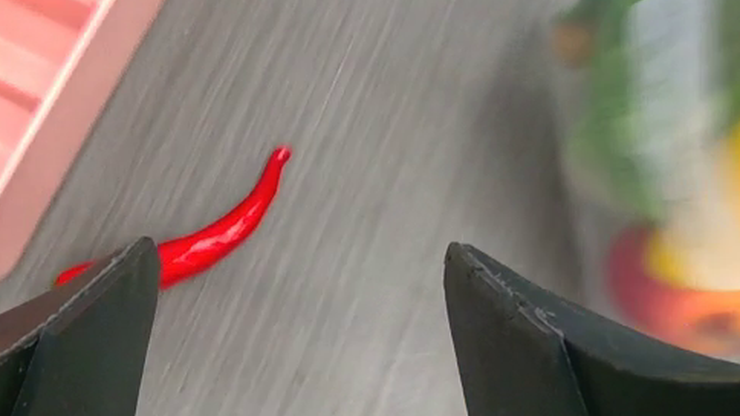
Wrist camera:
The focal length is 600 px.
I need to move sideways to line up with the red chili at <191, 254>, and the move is 69 mm left.
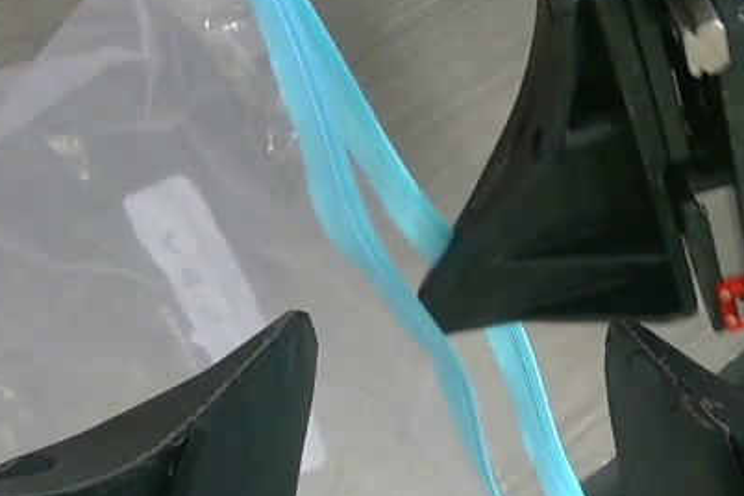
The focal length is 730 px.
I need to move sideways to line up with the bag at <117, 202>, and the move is 165 mm left.
